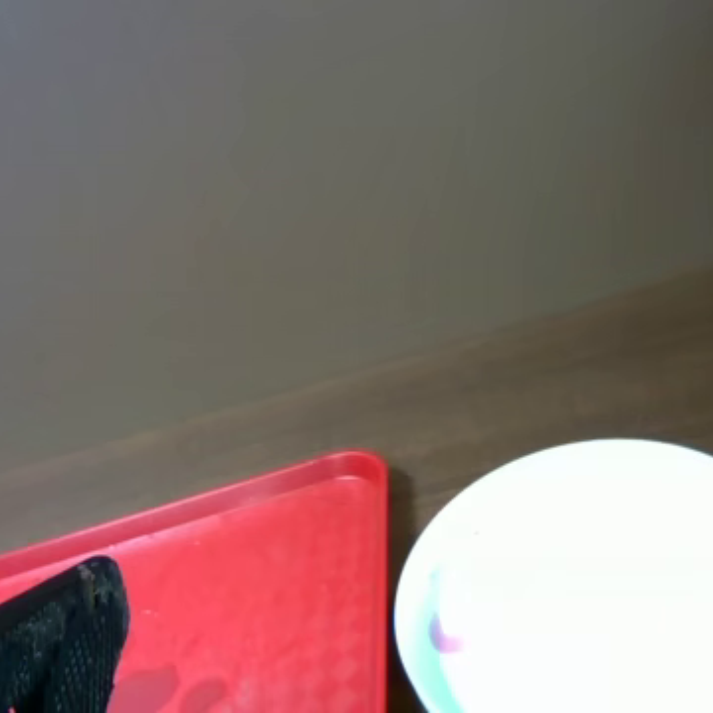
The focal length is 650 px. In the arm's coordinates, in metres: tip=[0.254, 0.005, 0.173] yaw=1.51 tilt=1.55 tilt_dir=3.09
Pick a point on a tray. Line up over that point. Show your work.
Tray: at (252, 561)
Where the gripper would land: below the image
Error right in the image ≈ -0.185 m
Error up in the image ≈ 0.248 m
Image right, in the arm's axes = (cos(yaw), sin(yaw)) = (cos(1.51), sin(1.51)) = (0.061, 0.998)
Image up, in the arm's axes = (-sin(yaw), cos(yaw)) = (-0.998, 0.061)
Move = error right * image right + error up * image up = -0.185 * (0.061, 0.998) + 0.248 * (-0.998, 0.061) = (-0.259, -0.170) m
New position = tip + move = (0.254, 0.005) + (-0.259, -0.170) = (-0.005, -0.165) m
Distance to move = sqrt((-0.259)^2 + (-0.170)^2) = 0.310 m
Lined up before the move (within 0.02 m)? 0.310 >= 0.02, so no
